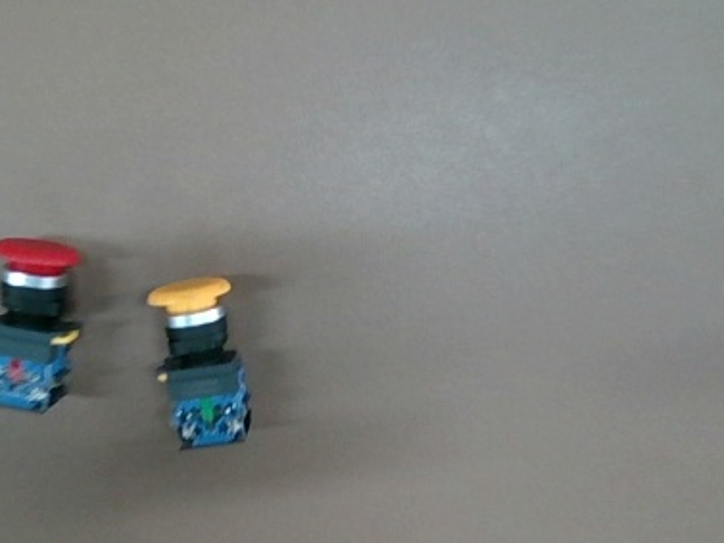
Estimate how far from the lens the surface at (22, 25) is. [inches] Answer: 14.0 in, roughly.
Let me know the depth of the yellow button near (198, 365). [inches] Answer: Its depth is about 13.7 in.
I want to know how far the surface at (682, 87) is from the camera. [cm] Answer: Looks like 37.1 cm.
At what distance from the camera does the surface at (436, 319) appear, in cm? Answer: 37.7 cm.
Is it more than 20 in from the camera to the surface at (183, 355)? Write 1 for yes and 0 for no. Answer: 0
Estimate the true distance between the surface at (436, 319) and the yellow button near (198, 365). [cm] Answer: Straight line: 12.0 cm.
